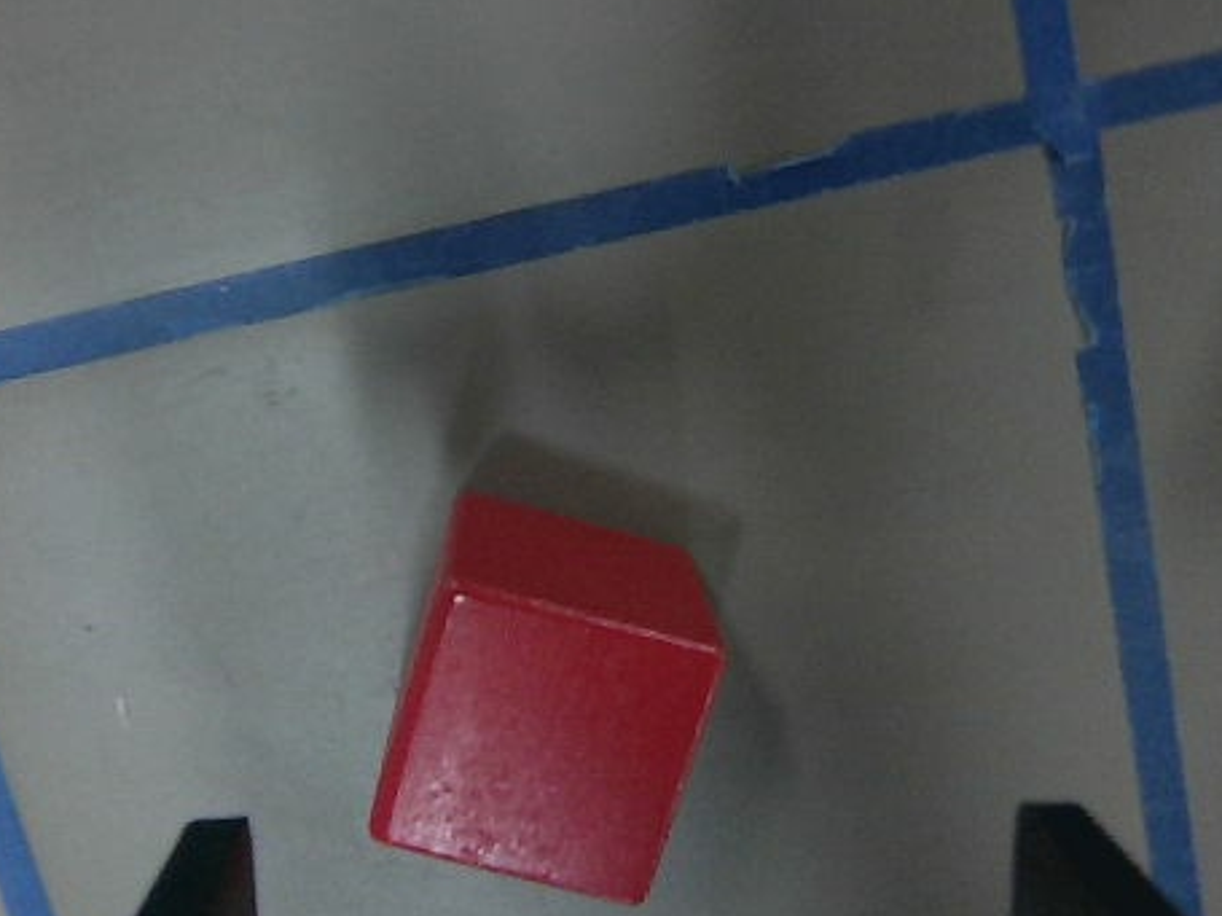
**Question:** Looking at the red block, how wide is it?
**Answer:** 0.051 metres

**Question:** Compute the depth of the red block in camera coordinates.
**Answer:** 0.210 metres

